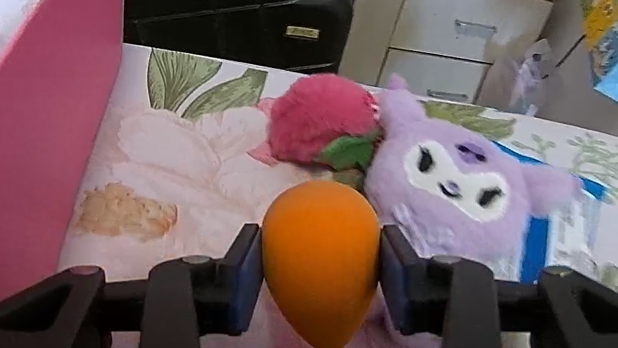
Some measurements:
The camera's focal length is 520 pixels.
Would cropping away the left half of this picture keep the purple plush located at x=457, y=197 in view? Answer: yes
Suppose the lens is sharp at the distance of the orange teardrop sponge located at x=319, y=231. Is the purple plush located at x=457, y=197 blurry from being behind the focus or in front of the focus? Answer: behind the focus
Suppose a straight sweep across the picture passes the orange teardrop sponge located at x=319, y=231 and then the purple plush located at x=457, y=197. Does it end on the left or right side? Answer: right
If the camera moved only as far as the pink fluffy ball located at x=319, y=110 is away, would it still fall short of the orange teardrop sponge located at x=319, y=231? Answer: no
